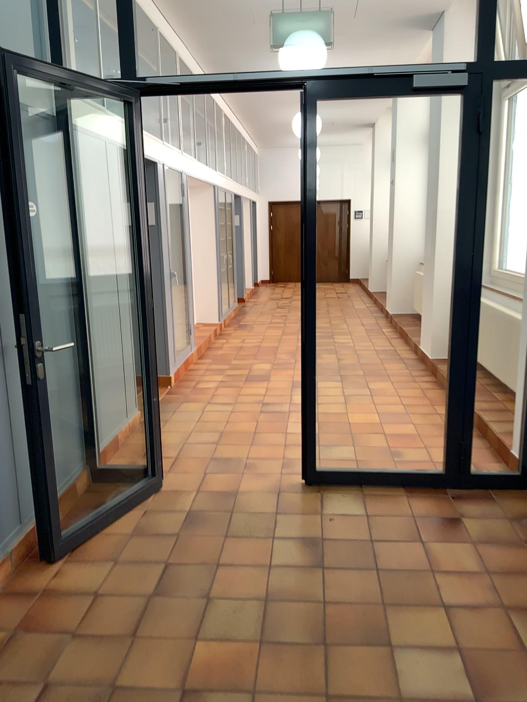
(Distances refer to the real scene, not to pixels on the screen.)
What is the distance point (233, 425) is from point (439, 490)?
5.88ft

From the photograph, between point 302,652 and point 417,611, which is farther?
point 417,611

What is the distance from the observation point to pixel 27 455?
271cm

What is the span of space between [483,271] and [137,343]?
198cm

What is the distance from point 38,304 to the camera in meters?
3.14

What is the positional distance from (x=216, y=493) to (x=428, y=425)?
1930 mm

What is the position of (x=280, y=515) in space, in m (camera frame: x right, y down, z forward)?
(0.10, 0.95, 3.24)

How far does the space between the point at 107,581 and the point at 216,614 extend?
0.58m

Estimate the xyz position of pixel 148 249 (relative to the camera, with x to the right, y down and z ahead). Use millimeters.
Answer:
(-651, -535, 3355)

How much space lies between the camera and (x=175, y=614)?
2.44m

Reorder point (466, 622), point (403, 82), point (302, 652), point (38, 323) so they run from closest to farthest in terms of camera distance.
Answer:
point (302, 652), point (466, 622), point (38, 323), point (403, 82)

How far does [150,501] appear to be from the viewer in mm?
3414

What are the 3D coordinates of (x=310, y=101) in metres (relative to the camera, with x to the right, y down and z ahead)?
(0.25, -1.28, 3.12)

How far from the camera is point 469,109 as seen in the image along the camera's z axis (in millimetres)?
3096

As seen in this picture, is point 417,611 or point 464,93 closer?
point 417,611

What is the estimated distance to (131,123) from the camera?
3227 mm

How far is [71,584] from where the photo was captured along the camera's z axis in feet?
8.73

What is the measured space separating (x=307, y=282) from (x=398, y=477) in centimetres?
128

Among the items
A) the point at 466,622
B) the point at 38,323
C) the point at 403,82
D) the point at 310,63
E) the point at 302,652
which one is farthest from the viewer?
the point at 310,63

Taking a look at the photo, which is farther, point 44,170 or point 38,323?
point 44,170

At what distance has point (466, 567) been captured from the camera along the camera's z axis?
273 cm

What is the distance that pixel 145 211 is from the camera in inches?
132

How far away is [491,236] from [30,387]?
2.48m
